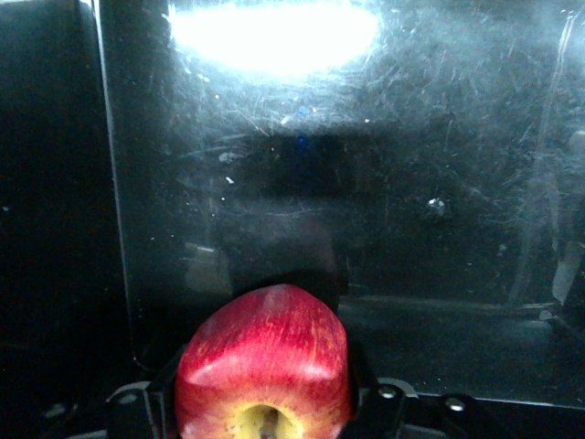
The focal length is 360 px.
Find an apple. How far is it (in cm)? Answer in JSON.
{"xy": [262, 374], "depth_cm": 11.3}
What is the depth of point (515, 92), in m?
0.144
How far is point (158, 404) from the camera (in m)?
0.111
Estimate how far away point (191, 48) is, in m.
0.145
